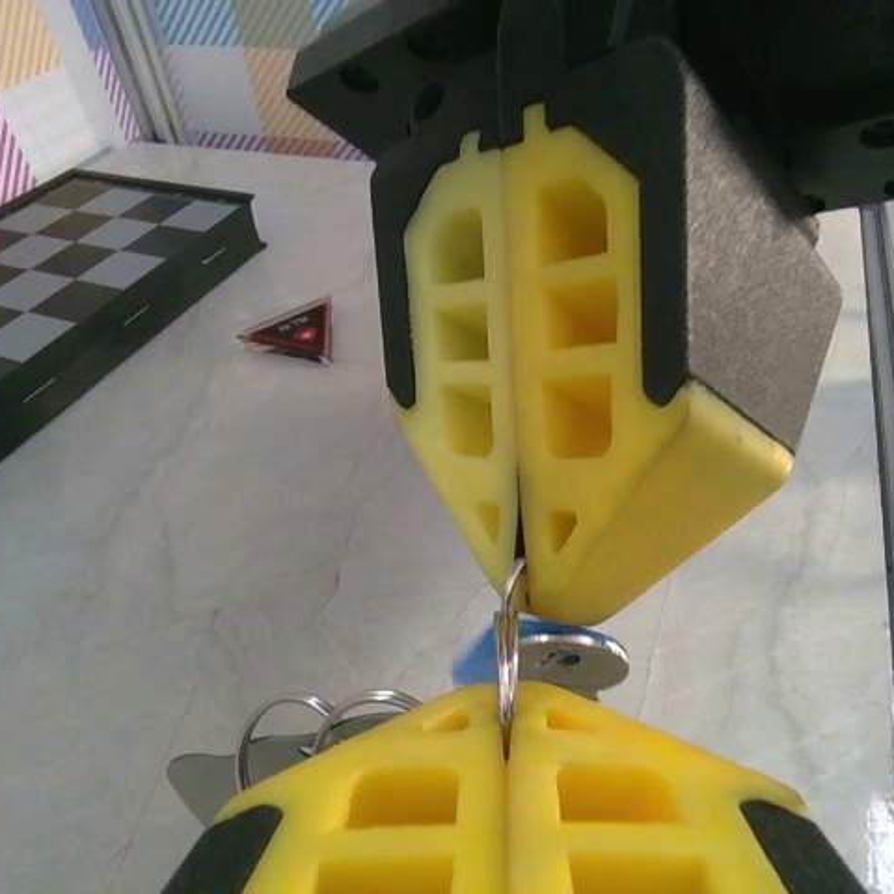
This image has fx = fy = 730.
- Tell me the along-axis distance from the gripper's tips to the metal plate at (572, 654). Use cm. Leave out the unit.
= 1.8
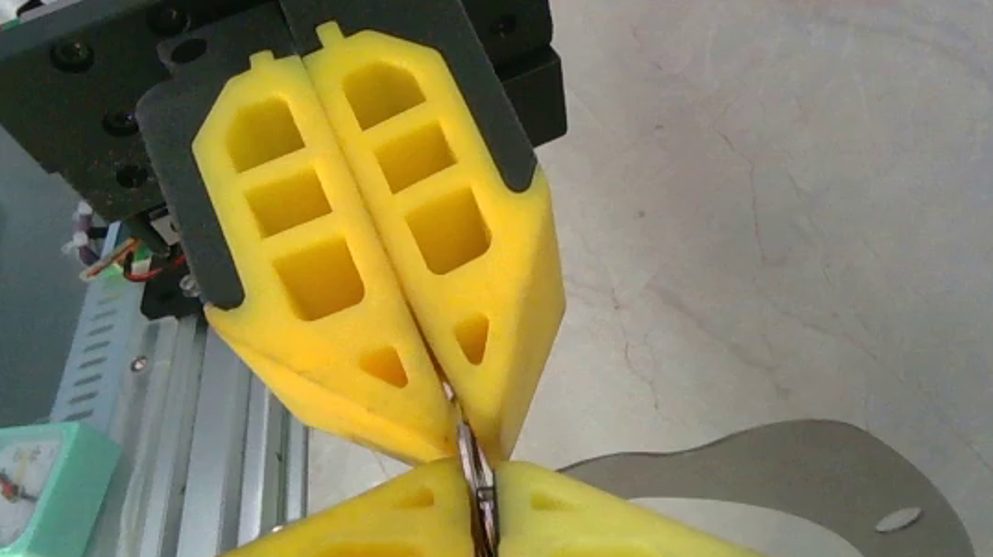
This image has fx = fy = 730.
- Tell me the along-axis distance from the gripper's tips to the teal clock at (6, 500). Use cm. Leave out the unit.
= 16.5
